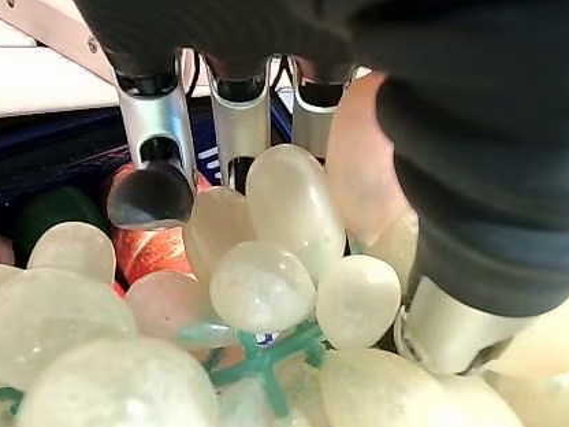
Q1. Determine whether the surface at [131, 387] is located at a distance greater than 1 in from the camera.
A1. yep

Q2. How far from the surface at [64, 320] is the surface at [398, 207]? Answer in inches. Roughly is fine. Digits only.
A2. 3

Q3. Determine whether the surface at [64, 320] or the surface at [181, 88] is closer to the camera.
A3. surface at [64, 320]

